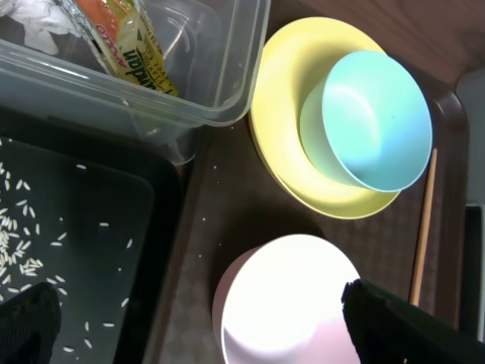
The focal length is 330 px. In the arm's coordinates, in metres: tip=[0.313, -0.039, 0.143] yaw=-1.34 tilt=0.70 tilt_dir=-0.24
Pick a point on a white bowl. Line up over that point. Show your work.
White bowl: pixel (288, 293)
Going straight down, the gripper lands at: (122, 260)
Gap right in the image ~ 0.134 m
Gap up in the image ~ -0.028 m
Image right, in the arm's axes = (cos(yaw), sin(yaw)) = (cos(-1.34), sin(-1.34)) = (0.229, -0.973)
Image up, in the arm's axes = (-sin(yaw), cos(yaw)) = (0.973, 0.229)
Move = gap right * image right + gap up * image up = 0.134 * (0.229, -0.973) + (-0.028) * (0.973, 0.229) = (0.003, -0.137) m
Goal = tip + move = (0.313, -0.039) + (0.003, -0.137) = (0.316, -0.176) m
Length of the move = sqrt(0.003**2 + (-0.137)**2) = 0.137 m
Lined up already (within 0.02 m)? 0.137 >= 0.02, so no
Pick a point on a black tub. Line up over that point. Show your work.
Black tub: pixel (106, 222)
Going straight down, the gripper lands at: (122, 260)
Gap right in the image ~ -0.012 m
Gap up in the image ~ 0.025 m
Image right, in the arm's axes = (cos(yaw), sin(yaw)) = (cos(-1.34), sin(-1.34)) = (0.229, -0.973)
Image up, in the arm's axes = (-sin(yaw), cos(yaw)) = (0.973, 0.229)
Move = gap right * image right + gap up * image up = -0.012 * (0.229, -0.973) + 0.025 * (0.973, 0.229) = (0.022, 0.017) m
Goal = tip + move = (0.313, -0.039) + (0.022, 0.017) = (0.335, -0.022) m
Length of the move = sqrt(0.022**2 + 0.017**2) = 0.028 m
Lined up already (within 0.02 m)? 0.028 >= 0.02, so no
